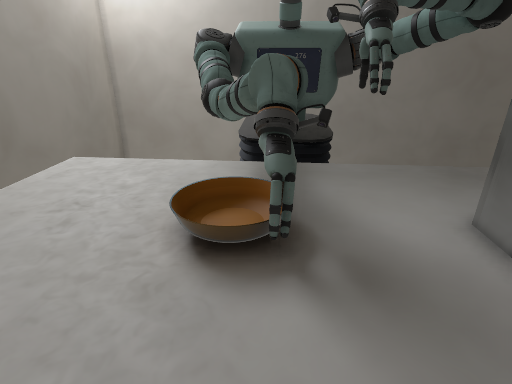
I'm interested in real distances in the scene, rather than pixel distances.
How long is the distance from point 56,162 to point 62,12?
101.4cm

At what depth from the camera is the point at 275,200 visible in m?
0.375

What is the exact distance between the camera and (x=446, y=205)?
1.860 ft

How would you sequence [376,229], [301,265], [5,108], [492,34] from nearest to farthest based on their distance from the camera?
[301,265]
[376,229]
[5,108]
[492,34]

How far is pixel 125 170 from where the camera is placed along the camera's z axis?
29.39 inches

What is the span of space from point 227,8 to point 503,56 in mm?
2206

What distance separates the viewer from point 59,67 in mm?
2027

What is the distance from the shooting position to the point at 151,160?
82.5 cm

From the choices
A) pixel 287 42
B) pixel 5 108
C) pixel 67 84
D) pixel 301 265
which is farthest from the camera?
pixel 67 84

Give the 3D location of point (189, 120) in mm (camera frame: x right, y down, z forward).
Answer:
(-606, -652, 2753)

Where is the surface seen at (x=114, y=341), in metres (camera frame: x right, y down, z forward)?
(-0.134, 0.141, 0.286)

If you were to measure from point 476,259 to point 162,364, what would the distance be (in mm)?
411

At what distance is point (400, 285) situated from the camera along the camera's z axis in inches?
14.18

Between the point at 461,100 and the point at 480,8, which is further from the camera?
the point at 461,100

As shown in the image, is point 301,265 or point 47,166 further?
point 47,166

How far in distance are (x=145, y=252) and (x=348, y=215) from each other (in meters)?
0.336

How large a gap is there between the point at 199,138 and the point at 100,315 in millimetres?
2599

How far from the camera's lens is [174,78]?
262.1cm

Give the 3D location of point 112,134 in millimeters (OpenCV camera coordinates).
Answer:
(-1284, -515, 2703)

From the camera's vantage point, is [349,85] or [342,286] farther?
[349,85]

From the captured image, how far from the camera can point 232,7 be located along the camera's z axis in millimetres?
2382

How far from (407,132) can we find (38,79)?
109.75 inches

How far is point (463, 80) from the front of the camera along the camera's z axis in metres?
2.462
